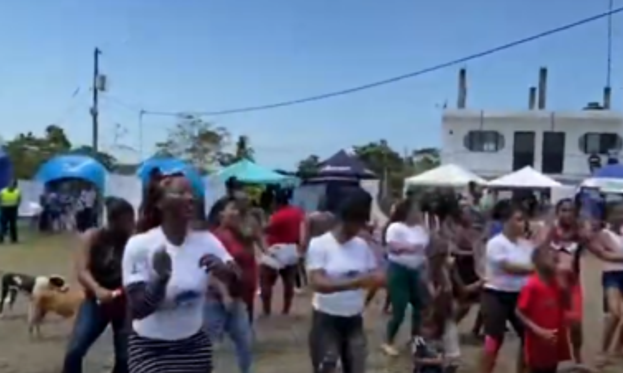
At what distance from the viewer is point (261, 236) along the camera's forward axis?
863 cm

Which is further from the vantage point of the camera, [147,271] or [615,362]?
[615,362]

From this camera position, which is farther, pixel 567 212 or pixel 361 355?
pixel 567 212

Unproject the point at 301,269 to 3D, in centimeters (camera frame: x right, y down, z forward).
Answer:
(-12, 105, 1172)

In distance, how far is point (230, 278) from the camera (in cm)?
378

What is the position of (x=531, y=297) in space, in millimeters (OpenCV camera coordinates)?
(1318, 669, 5522)

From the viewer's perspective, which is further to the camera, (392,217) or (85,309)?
(392,217)

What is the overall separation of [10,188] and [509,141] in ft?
95.5

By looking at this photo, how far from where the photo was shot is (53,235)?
23.0 metres

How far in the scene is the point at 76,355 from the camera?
17.6ft

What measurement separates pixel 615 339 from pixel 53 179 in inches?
708

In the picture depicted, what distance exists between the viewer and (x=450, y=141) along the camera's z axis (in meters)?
45.0

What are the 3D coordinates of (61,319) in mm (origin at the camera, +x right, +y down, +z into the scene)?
(-2577, 1376, 9654)

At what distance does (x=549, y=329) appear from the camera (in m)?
5.39

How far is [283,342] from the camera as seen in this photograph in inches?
341

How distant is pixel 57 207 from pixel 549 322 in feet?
67.6

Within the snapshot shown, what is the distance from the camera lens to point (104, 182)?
24054mm

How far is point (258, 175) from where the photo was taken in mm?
23535

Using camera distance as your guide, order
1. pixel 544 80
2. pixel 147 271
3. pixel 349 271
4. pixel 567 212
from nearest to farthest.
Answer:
1. pixel 147 271
2. pixel 349 271
3. pixel 567 212
4. pixel 544 80

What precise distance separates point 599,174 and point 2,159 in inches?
620

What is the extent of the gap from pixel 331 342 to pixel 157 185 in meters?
1.43

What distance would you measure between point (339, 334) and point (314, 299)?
0.22 m

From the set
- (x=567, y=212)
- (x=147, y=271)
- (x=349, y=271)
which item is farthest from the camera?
(x=567, y=212)
